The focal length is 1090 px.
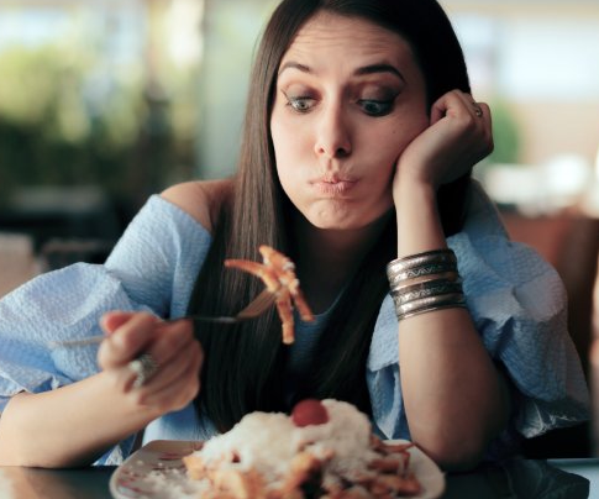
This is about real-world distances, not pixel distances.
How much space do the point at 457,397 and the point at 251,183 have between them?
408 millimetres

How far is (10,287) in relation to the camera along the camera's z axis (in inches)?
83.0

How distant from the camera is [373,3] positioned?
139cm

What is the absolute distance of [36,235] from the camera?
337 centimetres

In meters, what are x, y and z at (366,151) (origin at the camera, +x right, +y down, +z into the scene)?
(0.08, -0.12, 1.31)

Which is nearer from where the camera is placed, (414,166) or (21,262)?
(414,166)

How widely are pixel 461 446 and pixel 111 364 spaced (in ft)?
1.51

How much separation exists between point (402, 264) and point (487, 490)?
0.30 meters

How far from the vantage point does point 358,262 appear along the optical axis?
1525 mm

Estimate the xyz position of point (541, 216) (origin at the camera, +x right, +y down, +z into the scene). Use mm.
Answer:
(614, -83, 2759)

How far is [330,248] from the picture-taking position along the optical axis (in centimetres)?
151

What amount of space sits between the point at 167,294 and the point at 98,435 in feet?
1.16

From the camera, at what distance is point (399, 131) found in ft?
4.47

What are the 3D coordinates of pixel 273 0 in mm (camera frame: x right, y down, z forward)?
(-177, -1697, 7387)

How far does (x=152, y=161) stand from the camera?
24.9 ft

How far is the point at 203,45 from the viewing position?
7.51m

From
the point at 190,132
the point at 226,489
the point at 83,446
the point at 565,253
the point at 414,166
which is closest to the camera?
the point at 226,489

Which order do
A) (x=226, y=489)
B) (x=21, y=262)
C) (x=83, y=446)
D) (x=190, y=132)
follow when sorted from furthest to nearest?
1. (x=190, y=132)
2. (x=21, y=262)
3. (x=83, y=446)
4. (x=226, y=489)

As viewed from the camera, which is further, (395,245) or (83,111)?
(83,111)

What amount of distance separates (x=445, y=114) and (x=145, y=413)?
593mm

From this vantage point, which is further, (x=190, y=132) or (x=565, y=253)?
(x=190, y=132)

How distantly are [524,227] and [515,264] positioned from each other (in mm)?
1325

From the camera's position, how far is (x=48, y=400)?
117 centimetres
